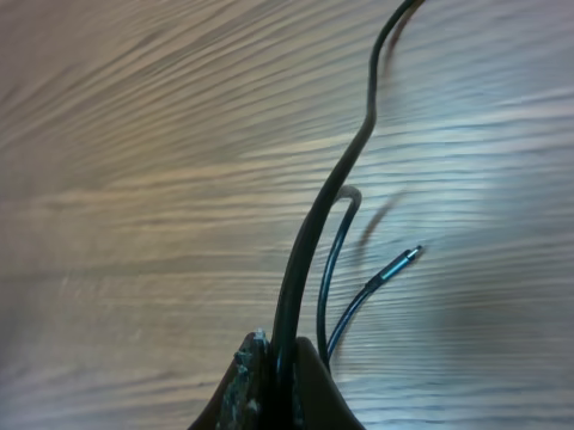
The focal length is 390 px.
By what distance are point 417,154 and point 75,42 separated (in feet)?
1.08

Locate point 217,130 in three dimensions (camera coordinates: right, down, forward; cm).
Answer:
(-5.4, -6.5, 30.1)

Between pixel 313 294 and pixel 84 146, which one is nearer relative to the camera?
pixel 313 294

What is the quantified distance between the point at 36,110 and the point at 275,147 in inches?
10.52

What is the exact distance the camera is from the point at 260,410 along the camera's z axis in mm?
62

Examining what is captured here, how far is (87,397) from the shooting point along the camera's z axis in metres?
0.35

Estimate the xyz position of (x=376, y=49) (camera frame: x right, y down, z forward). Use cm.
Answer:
(5.8, -10.8, 25.2)

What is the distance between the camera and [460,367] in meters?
0.23

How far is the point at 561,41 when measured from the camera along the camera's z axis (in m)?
0.21

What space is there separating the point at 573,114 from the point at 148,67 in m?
0.31

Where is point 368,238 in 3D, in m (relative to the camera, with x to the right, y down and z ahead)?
(0.054, 0.015, 0.255)

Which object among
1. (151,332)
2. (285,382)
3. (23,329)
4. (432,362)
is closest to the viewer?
(285,382)

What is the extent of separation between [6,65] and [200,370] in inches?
14.63

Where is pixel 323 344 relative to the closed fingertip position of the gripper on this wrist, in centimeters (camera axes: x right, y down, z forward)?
(2.5, 5.4, 17.0)

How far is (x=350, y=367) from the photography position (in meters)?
0.26

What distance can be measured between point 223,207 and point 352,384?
0.16 m

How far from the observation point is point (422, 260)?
0.24m

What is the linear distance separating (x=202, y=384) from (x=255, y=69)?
0.25 metres

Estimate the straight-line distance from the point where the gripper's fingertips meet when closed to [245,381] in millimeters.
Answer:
27

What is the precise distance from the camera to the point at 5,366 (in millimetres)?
399

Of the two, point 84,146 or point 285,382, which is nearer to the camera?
point 285,382

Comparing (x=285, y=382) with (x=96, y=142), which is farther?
(x=96, y=142)

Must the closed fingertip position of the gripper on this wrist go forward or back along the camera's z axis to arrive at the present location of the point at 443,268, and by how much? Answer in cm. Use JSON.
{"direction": "forward", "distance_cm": 14.2}

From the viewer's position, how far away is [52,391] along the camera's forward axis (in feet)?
1.22

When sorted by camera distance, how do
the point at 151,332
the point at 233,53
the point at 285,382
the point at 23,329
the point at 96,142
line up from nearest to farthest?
1. the point at 285,382
2. the point at 233,53
3. the point at 151,332
4. the point at 96,142
5. the point at 23,329

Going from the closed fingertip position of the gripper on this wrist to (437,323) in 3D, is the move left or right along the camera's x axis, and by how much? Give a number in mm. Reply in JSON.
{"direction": "right", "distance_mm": 92}

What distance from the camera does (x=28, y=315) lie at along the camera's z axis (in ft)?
1.27
